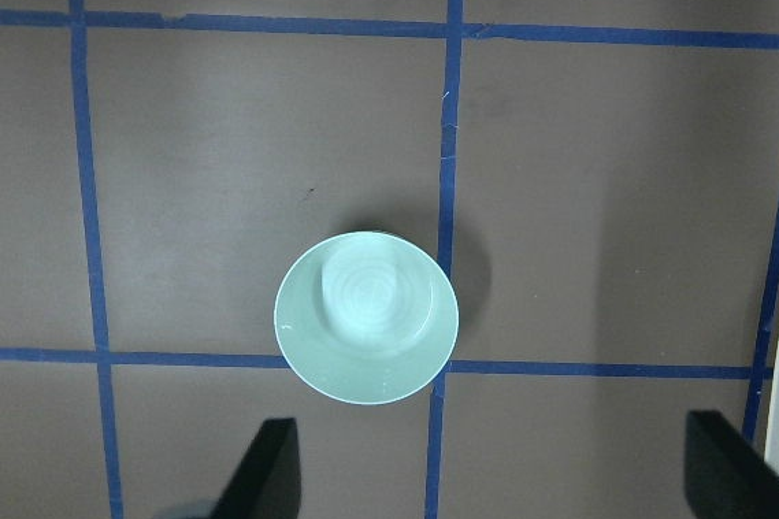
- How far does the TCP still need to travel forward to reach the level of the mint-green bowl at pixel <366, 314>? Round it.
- Approximately 29 cm.
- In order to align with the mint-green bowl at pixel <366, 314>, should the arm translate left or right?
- Confirmed: left.
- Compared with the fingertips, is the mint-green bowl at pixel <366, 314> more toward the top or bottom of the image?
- The mint-green bowl at pixel <366, 314> is nearer the top of the image than the fingertips.
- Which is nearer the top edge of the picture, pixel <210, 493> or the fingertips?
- The fingertips are nearer the top of the picture than pixel <210, 493>.
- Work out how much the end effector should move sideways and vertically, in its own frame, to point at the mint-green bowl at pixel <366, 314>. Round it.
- It's 7 cm left and 5 cm down in the gripper's frame.
